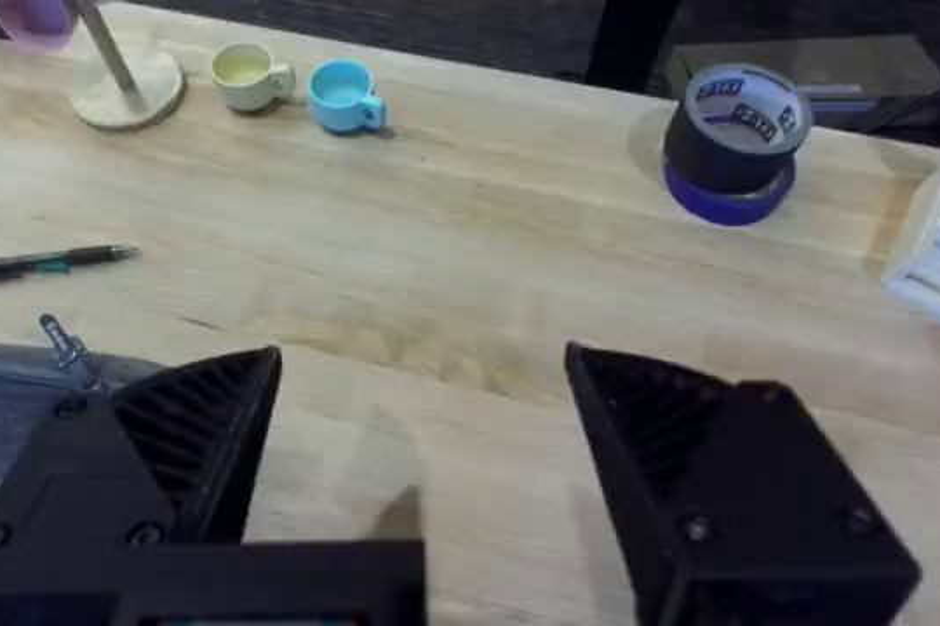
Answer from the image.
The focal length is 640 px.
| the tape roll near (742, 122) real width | 8.8 cm |
